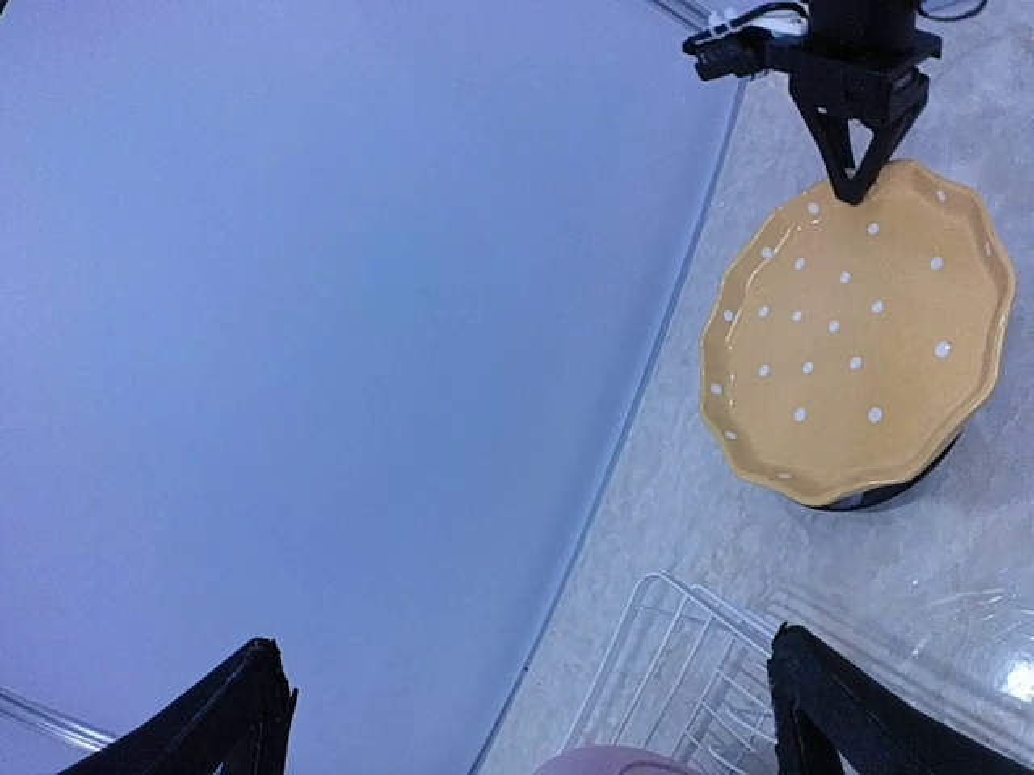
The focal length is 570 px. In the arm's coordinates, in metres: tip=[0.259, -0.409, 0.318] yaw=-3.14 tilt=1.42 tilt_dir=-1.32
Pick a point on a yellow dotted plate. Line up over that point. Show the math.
Yellow dotted plate: at (852, 339)
Going straight down, the gripper lands at: (1003, 686)
Error right in the image ≈ 0.039 m (measured in the arm's xy plane; from this camera angle, the point appears left of the landing spot)
Error up in the image ≈ 0.172 m
Image right, in the arm's axes = (cos(yaw), sin(yaw)) = (cos(-3.14), sin(-3.14)) = (-1.000, -0.002)
Image up, in the arm's axes = (-sin(yaw), cos(yaw)) = (0.002, -1.000)
Move = error right * image right + error up * image up = 0.039 * (-1.000, -0.002) + 0.172 * (0.002, -1.000) = (-0.039, -0.172) m
Target = tip + move = (0.259, -0.409) + (-0.039, -0.172) = (0.220, -0.581) m
Distance to move = sqrt((-0.039)^2 + (-0.172)^2) = 0.176 m
Already lined up (within 0.02 m)? 0.176 >= 0.02, so no
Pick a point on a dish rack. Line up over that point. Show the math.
Dish rack: at (680, 685)
Going straight down, the gripper lands at: (1003, 686)
Error right in the image ≈ -0.259 m
Error up in the image ≈ 0.110 m
Image right, in the arm's axes = (cos(yaw), sin(yaw)) = (cos(-3.14), sin(-3.14)) = (-1.000, -0.002)
Image up, in the arm's axes = (-sin(yaw), cos(yaw)) = (0.002, -1.000)
Move = error right * image right + error up * image up = -0.259 * (-1.000, -0.002) + 0.110 * (0.002, -1.000) = (0.259, -0.109) m
Target = tip + move = (0.259, -0.409) + (0.259, -0.109) = (0.518, -0.518) m
Distance to move = sqrt(0.259^2 + (-0.109)^2) = 0.281 m
Already lined up (within 0.02 m)? 0.281 >= 0.02, so no
